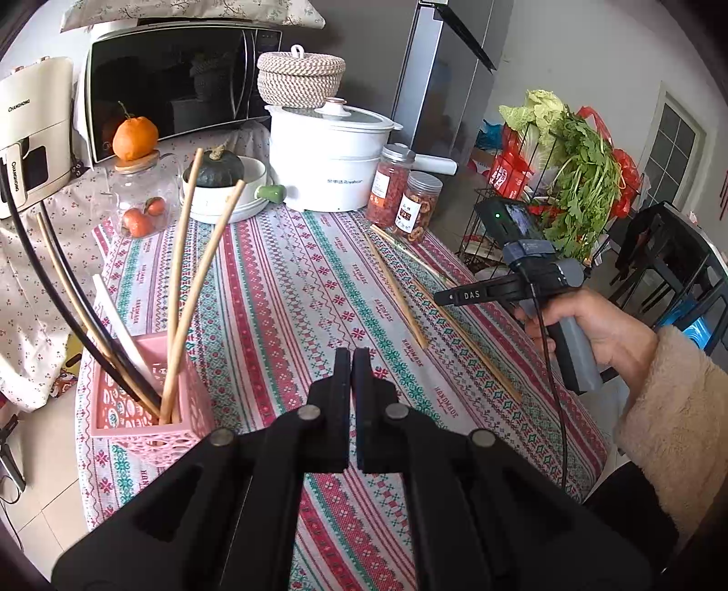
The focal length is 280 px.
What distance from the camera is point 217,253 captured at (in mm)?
376

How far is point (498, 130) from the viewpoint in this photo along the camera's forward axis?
2.065 m

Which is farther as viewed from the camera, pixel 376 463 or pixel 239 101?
pixel 239 101

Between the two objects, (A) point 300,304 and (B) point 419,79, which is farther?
(B) point 419,79

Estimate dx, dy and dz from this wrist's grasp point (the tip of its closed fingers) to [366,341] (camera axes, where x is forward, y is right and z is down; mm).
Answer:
(188, 17, 28)

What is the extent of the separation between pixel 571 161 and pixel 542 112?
107 mm

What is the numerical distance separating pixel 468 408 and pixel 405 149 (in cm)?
40.9

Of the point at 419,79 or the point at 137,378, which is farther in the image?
the point at 419,79

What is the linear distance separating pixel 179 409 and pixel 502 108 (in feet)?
1.991

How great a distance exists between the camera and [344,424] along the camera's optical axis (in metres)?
0.078

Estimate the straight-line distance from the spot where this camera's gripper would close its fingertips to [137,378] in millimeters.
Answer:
161

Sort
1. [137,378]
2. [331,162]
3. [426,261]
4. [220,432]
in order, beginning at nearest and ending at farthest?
[220,432] < [137,378] < [331,162] < [426,261]

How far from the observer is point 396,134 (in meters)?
0.631

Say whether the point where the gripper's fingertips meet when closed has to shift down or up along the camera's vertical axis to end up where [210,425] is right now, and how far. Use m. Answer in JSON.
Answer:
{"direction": "down", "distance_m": 0.081}

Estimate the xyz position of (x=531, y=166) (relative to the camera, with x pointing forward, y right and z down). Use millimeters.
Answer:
(419, 343, -229)

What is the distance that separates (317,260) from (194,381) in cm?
26.4

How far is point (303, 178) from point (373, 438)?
0.443 metres

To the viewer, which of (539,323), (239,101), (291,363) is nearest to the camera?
(539,323)

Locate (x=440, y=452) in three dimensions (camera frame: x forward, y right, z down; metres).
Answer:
(0.061, 0.023, 0.043)

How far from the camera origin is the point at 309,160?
418 millimetres

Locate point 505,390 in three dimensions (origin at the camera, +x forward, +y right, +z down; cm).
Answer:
(28.3, 18.5, 12.6)

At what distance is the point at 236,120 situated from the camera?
1.762ft

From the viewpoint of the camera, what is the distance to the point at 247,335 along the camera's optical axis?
0.963 feet

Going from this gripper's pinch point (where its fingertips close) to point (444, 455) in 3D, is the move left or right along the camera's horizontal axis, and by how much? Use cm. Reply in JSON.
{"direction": "right", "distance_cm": 2.4}

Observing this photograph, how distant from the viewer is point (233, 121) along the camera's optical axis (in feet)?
1.749

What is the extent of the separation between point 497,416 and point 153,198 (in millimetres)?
618

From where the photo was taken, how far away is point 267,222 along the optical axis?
0.455 metres
